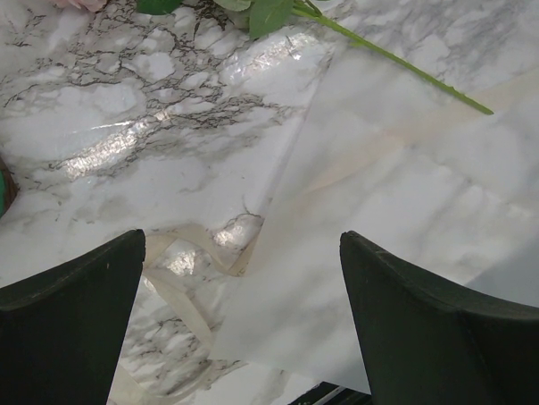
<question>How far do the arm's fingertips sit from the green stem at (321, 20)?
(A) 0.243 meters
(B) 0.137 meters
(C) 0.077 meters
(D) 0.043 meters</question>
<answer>A</answer>
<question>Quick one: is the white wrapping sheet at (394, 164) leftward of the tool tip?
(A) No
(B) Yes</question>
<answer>A</answer>
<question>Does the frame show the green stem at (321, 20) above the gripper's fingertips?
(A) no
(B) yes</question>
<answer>B</answer>
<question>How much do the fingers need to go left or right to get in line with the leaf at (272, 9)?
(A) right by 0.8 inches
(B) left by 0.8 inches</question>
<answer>A</answer>
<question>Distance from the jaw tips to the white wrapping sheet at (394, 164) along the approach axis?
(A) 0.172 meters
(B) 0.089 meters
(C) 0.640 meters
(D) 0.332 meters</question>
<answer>A</answer>
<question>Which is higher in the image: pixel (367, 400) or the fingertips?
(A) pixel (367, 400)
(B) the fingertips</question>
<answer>B</answer>
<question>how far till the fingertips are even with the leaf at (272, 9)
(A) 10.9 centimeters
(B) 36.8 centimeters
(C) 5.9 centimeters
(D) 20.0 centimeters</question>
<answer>D</answer>
